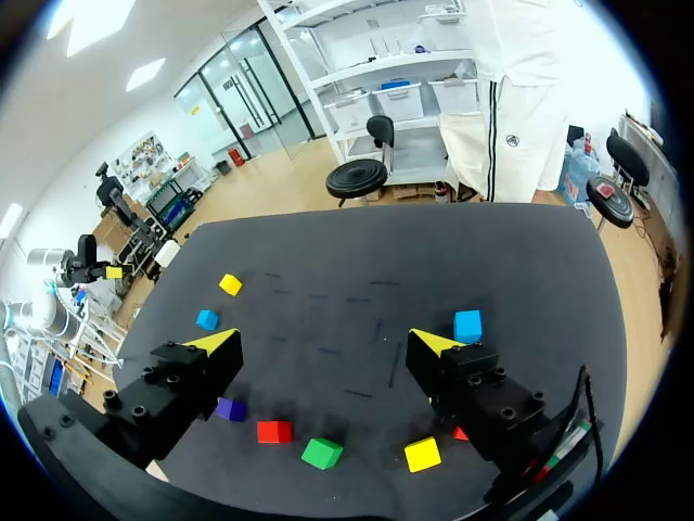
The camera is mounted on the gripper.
**Question:** For this image, determine the depth of the spot at (x=454, y=430). In cm, please. Return JSON.
**Answer:** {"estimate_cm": 15.9}

**Question:** Next, the distance between the spot at (x=437, y=192) and the spot at (x=454, y=430). In cm, please. Return JSON.
**Answer:** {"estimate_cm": 130.3}

**Question:** Estimate the camera's range to the spot at (x=232, y=124). In cm, please. Return JSON.
**Answer:** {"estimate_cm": 364.4}

**Question:** From where the camera stands, is the spot at (x=299, y=128) or the spot at (x=437, y=192) closer? Return JSON.
**Answer:** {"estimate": "spot at (x=437, y=192)"}

**Question:** How far from the camera would you say the spot at (x=283, y=416) is? In cm, please. Return JSON.
**Answer:** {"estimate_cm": 23.8}

